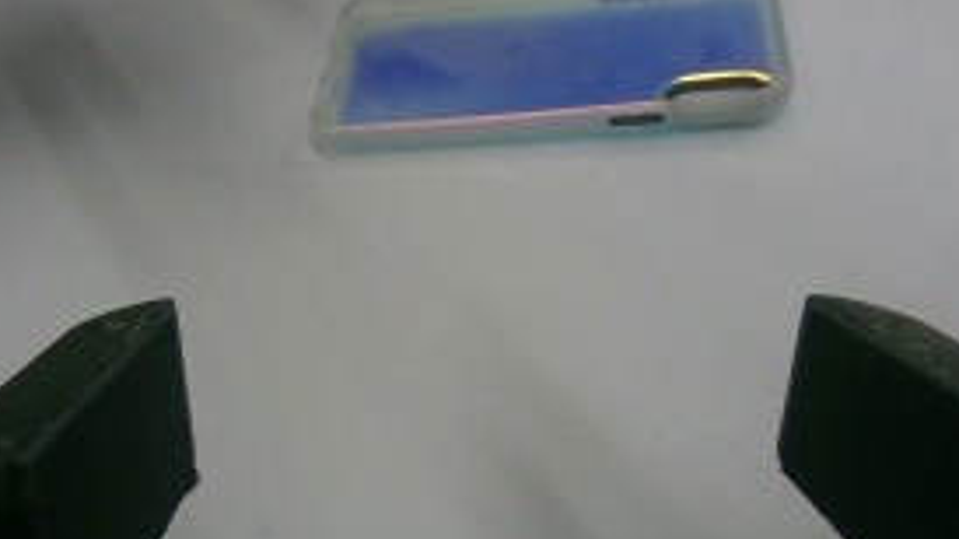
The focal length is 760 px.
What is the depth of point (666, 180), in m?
0.213
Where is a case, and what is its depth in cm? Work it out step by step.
Position in the image: (551, 54)
Endpoints: (321, 81), (784, 35)
Size in pixels = √((784 − 321)² + (81 − 35)²) = 465 px
Actual size ≈ 15.2 cm
Distance = focal length × actual size ÷ size in pixels = 760 × 15.2 ÷ 465 = 24.8 cm
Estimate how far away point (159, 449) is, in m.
0.090
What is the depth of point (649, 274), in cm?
19.7
